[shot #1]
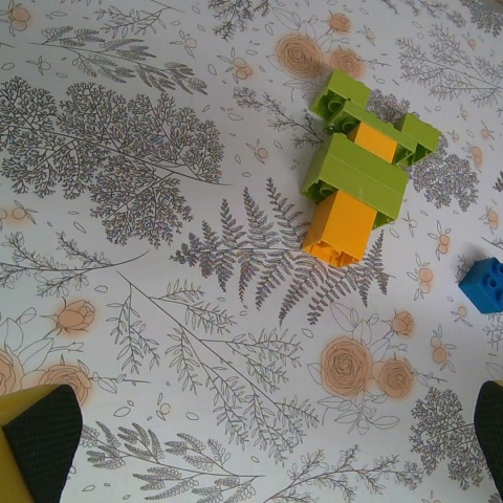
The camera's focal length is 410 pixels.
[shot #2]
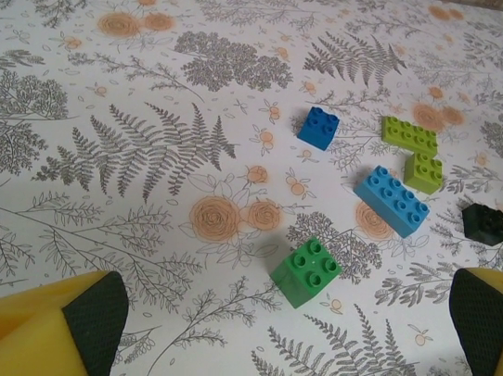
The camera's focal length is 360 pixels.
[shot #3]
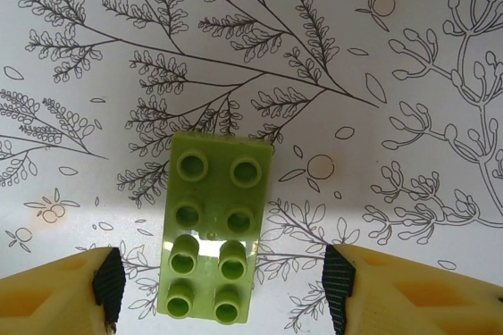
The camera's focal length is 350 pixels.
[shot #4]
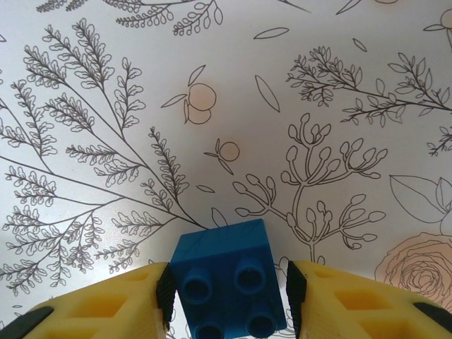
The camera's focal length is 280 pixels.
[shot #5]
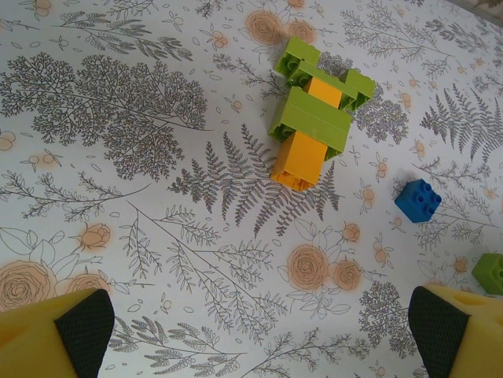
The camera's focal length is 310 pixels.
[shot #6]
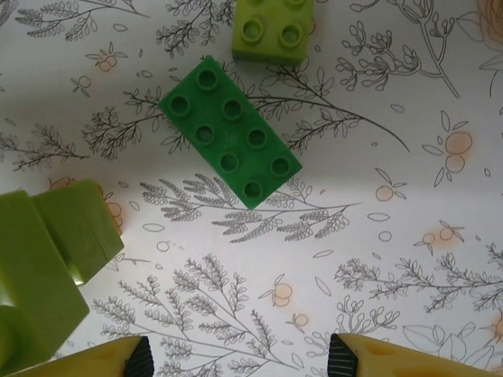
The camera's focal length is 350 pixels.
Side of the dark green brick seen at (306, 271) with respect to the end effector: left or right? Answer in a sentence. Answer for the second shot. Relative to the end effector, the dark green brick seen at (306, 271) falls on the right.
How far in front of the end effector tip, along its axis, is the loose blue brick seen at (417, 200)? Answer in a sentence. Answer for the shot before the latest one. The approach depth from the fingertips to the loose blue brick seen at (417, 200) is about 19 cm.
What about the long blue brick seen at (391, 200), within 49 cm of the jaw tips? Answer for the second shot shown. yes
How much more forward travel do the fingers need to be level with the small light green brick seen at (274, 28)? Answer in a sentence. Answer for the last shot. In the gripper's forward direction, the gap from the tips to the small light green brick seen at (274, 28) measures 10 cm.
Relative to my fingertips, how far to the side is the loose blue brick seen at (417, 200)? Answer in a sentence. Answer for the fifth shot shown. The horizontal offset in the image from the tool tip to the loose blue brick seen at (417, 200) is 16 cm to the right.
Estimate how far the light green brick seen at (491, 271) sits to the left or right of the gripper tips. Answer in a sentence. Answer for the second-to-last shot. The TCP must translate sideways to align with the light green brick seen at (491, 271), by 24 cm to the right.
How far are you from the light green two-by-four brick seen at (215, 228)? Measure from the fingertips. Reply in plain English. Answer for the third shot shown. Straight-line range from the fingertips to the light green two-by-four brick seen at (215, 228): 2 cm.
